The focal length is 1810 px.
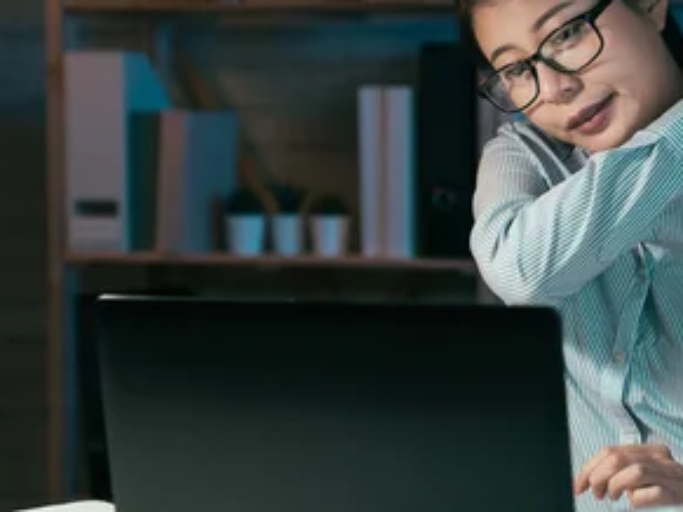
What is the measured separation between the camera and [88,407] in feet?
11.1

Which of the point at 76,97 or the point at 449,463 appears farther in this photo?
the point at 76,97

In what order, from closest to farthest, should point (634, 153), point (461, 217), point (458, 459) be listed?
point (458, 459) < point (634, 153) < point (461, 217)

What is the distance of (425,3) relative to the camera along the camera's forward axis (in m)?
3.15

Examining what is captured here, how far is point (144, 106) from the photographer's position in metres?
3.34

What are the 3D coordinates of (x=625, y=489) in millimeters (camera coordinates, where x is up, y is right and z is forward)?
(-176, 213, 1353)

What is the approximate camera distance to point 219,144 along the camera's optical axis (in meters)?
3.37

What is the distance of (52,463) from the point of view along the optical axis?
340cm

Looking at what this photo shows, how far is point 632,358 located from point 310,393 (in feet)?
2.23

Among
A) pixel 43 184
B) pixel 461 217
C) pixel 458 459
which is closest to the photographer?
pixel 458 459

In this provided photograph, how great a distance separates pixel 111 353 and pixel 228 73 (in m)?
2.47

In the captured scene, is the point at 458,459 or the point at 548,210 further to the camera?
the point at 548,210

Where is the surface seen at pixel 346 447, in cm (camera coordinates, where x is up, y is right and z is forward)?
(-12, 0, 114)

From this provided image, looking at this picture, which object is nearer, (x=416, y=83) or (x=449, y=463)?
(x=449, y=463)

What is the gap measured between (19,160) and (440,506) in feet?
9.27

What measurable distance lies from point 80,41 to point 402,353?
95.8 inches

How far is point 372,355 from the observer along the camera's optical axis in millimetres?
1130

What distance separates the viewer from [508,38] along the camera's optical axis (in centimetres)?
182

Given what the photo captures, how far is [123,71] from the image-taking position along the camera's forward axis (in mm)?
3258

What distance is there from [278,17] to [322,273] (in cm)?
52

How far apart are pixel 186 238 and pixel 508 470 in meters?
2.22

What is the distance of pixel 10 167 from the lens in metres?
3.83

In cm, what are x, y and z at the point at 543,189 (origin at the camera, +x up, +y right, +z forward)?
(7, 21, 191)
